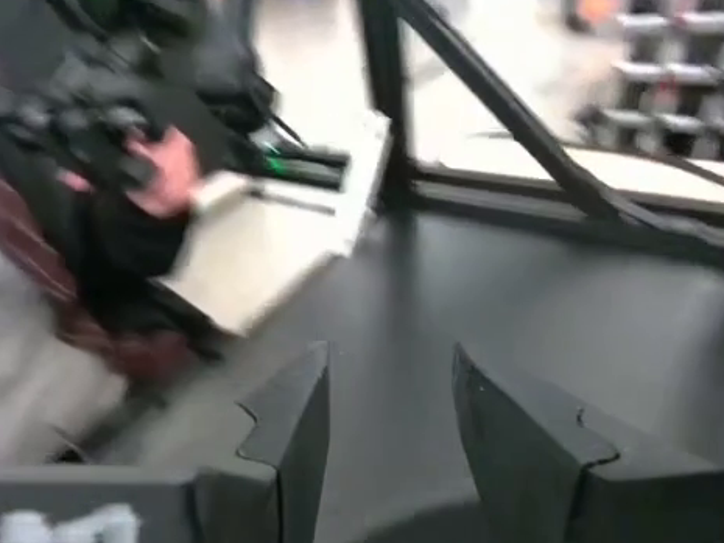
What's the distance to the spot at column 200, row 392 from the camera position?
Approx. 381 mm
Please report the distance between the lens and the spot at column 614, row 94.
Approx. 2027 mm
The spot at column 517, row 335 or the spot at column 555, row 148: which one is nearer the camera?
The spot at column 517, row 335
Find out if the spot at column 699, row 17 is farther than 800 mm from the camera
Yep
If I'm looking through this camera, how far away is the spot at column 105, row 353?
Approx. 696 mm
